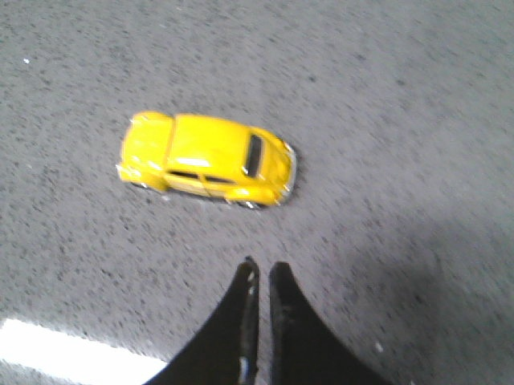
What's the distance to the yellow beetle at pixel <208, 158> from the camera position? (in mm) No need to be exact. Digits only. 223
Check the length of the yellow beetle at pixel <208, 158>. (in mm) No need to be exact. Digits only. 109
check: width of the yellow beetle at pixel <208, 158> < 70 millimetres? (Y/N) Y
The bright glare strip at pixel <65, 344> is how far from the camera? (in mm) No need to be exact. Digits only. 231
